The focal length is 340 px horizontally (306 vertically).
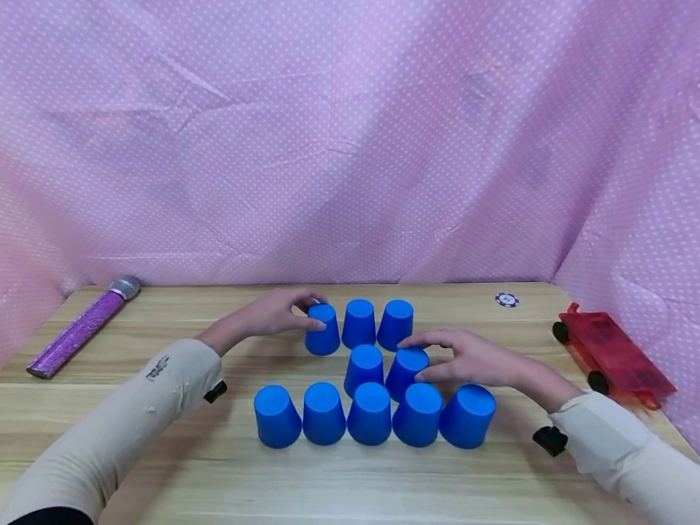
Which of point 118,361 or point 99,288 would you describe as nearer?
point 118,361

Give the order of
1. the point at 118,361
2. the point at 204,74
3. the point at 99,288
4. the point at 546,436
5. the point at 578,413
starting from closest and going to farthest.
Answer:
1. the point at 578,413
2. the point at 546,436
3. the point at 204,74
4. the point at 118,361
5. the point at 99,288

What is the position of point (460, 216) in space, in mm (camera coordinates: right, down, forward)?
(186, -86, 589)

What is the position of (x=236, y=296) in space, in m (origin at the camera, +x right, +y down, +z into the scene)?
(-0.238, 0.080, 0.693)

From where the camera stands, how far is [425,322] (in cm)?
60.9

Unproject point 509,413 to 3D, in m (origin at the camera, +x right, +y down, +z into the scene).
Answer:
(0.221, 0.233, 0.489)

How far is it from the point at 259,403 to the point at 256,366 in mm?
147

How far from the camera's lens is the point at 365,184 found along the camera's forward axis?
540 mm

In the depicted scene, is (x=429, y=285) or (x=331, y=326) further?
(x=429, y=285)

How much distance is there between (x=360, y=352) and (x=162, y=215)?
0.448 m

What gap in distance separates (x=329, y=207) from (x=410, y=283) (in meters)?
0.270

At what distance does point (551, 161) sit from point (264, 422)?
60.2 centimetres

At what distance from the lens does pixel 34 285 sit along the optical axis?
0.581 meters

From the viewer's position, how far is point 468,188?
0.564 m

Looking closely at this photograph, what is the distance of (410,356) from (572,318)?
0.997 feet

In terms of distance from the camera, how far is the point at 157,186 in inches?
22.30

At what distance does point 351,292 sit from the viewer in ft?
2.269

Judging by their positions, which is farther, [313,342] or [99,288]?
[99,288]

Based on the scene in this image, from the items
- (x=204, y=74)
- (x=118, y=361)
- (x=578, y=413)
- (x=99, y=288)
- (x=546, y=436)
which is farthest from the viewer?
(x=99, y=288)

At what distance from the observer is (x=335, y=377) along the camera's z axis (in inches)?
20.68

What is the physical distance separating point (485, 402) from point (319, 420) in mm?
200

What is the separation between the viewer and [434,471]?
426mm

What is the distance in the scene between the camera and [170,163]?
0.542m
